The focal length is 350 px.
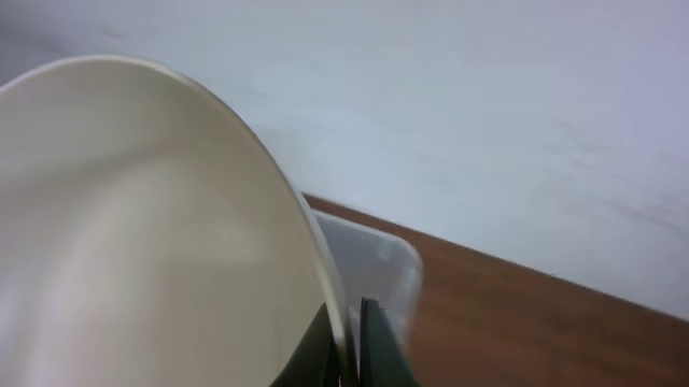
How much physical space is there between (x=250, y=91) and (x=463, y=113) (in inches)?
9.94

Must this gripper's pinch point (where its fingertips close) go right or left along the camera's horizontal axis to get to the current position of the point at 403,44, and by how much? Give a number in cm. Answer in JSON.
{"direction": "right", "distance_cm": 5.9}

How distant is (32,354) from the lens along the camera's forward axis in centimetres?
16.3

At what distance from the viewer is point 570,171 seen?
0.36 meters

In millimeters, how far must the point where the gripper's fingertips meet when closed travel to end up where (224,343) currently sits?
72

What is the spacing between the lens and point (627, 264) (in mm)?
408

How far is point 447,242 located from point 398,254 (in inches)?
8.01

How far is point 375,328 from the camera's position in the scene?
0.245ft

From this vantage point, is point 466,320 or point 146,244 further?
point 466,320

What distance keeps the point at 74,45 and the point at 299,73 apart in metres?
0.35

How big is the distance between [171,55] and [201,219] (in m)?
0.38

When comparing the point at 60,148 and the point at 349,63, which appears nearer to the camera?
the point at 60,148

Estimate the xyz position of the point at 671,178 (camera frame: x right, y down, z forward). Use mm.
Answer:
(313, -12, 328)

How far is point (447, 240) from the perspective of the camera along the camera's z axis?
0.48 meters

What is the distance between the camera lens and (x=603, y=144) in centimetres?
32.9

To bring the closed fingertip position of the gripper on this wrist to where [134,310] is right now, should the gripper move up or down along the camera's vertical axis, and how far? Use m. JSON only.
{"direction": "down", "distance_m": 0.020}

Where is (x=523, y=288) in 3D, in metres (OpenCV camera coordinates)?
(0.231, 0.123, 0.441)

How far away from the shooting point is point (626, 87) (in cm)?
29.3

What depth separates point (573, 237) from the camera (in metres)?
0.41

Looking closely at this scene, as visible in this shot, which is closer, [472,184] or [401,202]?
[472,184]

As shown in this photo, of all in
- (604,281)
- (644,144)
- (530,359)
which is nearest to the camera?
(644,144)

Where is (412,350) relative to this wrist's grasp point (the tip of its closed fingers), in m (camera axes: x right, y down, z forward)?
(0.076, 0.135, 0.276)

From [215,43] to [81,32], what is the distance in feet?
0.71

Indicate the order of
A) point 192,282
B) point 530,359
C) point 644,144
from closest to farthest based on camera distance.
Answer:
point 192,282 → point 644,144 → point 530,359

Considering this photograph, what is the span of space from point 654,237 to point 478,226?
178 mm

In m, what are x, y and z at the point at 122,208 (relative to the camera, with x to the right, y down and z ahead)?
(-0.101, 0.007, 0.159)

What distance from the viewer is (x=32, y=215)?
161mm
